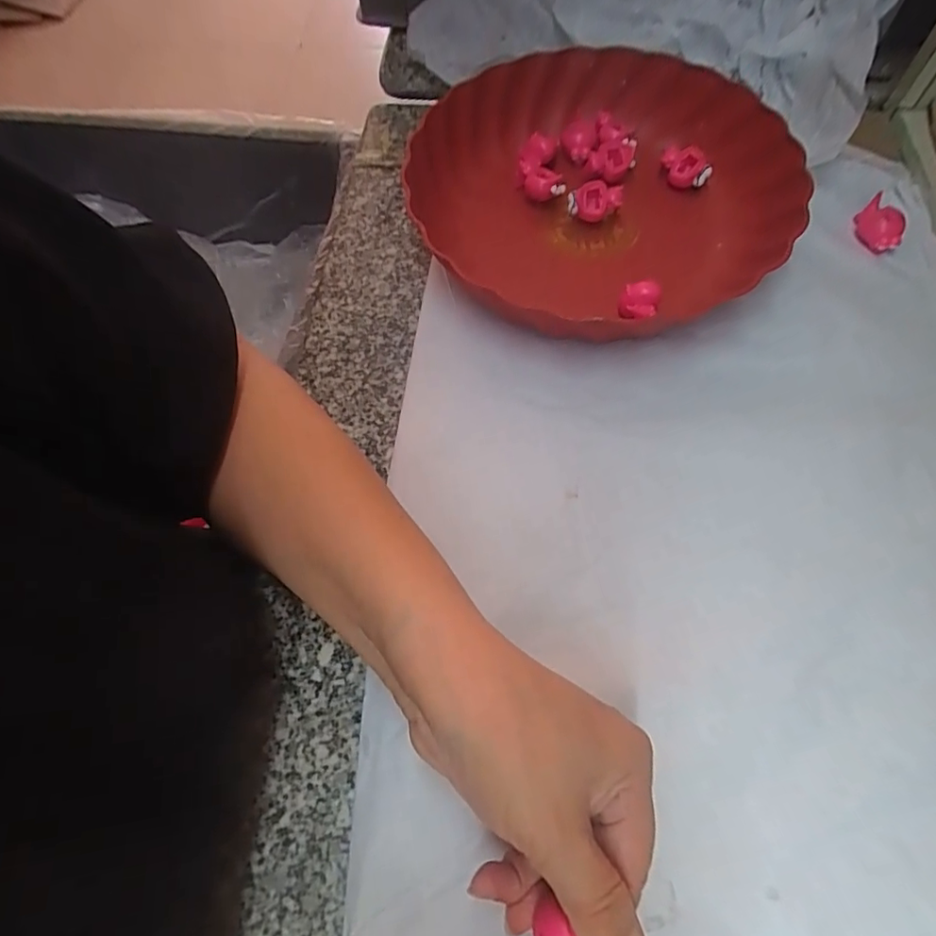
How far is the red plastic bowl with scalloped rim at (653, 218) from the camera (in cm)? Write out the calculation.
Edges: (404, 192), (812, 192)
Real size ≈ 27.5 cm
Size in pixels = 812 - 404 = 408 px
Focal length ≈ 530 px
Depth = focal length * real size / size in pixels = 530 * 27.5 / 408 = 35.7 cm
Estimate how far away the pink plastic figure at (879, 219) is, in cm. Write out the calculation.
Edges: (861, 209), (899, 245)
Real size ≈ 3.4 cm
Size in pixels = sqrt((899 - 861)^2 + (245 - 209)^2) = 52 px
Depth = focal length * real size / size in pixels = 530 * 3.4 / 52 = 34.7 cm
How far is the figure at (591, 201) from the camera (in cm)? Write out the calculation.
Edges: (567, 201), (622, 201)
Real size ≈ 3.8 cm
Size in pixels = 622 - 567 = 55 px
Depth = focal length * real size / size in pixels = 530 * 3.8 / 55 = 36.6 cm
